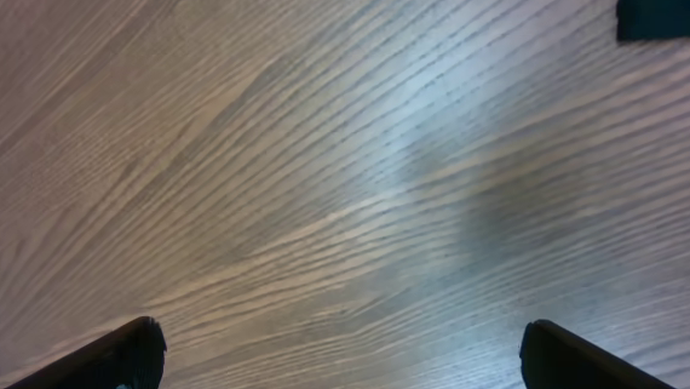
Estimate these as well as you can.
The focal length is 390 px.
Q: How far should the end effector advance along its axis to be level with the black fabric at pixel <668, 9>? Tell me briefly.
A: Something like 0.163 meters.
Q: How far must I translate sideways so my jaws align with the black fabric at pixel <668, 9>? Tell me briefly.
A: 0.176 meters right.
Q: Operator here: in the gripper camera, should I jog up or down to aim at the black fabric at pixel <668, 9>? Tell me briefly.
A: Up from the camera's view.
